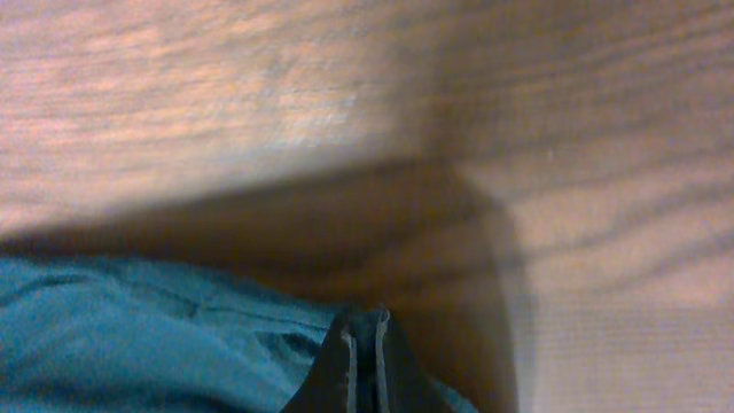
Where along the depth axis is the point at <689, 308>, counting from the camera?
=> 14.2 cm
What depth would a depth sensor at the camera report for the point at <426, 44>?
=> 13.4 cm
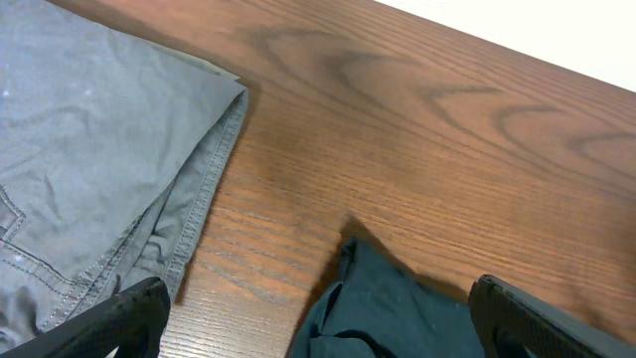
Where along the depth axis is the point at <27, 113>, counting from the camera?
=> 23.2 cm
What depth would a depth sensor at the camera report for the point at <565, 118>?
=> 39.8 cm
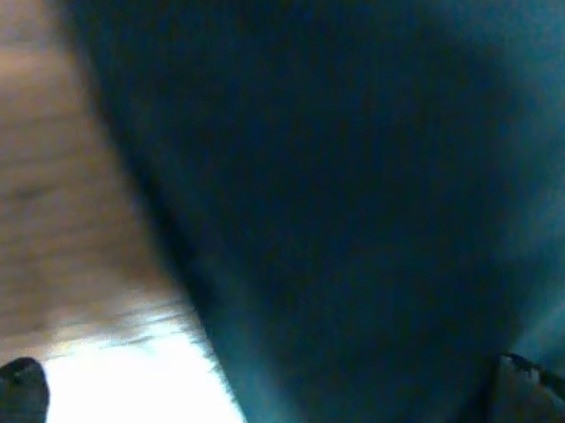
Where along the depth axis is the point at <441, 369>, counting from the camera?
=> 12.8 cm
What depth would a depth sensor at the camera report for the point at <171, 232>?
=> 11.2 cm
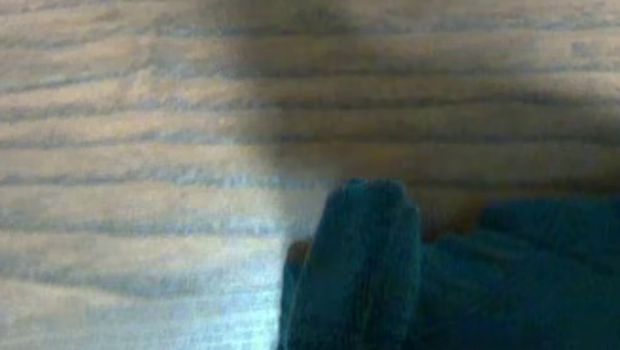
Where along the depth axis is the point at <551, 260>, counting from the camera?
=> 18.0 cm
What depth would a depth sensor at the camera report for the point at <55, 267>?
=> 19.7 cm
